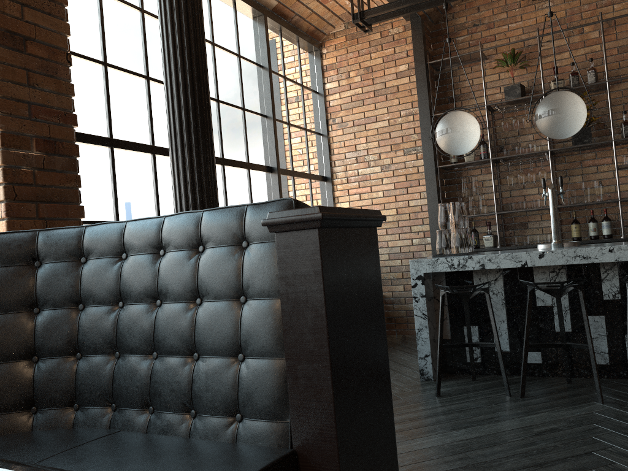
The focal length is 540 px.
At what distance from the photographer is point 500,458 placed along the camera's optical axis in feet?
8.28

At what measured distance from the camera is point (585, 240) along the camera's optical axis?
18.1ft

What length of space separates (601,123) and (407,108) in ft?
6.41

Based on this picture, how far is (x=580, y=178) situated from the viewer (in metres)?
5.63

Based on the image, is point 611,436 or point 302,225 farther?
point 611,436

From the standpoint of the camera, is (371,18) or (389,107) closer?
(371,18)

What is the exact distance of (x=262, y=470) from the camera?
1.35 metres

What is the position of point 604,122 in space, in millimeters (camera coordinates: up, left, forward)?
(1141, -2943, 5512)

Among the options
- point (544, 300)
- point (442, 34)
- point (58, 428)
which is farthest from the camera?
point (442, 34)

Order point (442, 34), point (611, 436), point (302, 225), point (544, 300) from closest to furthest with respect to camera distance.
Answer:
point (302, 225) → point (611, 436) → point (544, 300) → point (442, 34)

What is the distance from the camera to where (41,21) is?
3029 millimetres

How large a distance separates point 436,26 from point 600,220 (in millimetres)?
2817

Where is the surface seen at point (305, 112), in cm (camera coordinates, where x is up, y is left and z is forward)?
(141, 9, 622)

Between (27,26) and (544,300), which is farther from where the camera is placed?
(544,300)

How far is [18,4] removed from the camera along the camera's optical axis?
2.91 m

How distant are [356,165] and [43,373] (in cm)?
484

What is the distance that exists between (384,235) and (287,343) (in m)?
4.81

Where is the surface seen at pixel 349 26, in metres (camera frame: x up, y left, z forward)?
(2.45, -0.41, 6.37)

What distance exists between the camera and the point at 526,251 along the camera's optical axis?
152 inches

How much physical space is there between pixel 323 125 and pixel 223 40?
1903 mm

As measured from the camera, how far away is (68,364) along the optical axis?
193 centimetres

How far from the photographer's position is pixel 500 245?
566 cm

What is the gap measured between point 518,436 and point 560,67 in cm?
434
